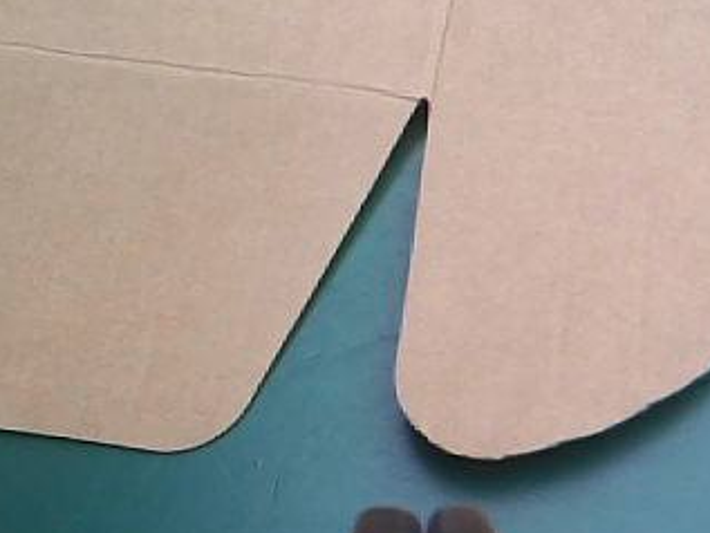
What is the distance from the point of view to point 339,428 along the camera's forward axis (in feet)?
0.713

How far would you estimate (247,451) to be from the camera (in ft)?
0.711

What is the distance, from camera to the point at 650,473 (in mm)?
208

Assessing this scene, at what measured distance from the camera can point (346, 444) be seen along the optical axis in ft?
0.707
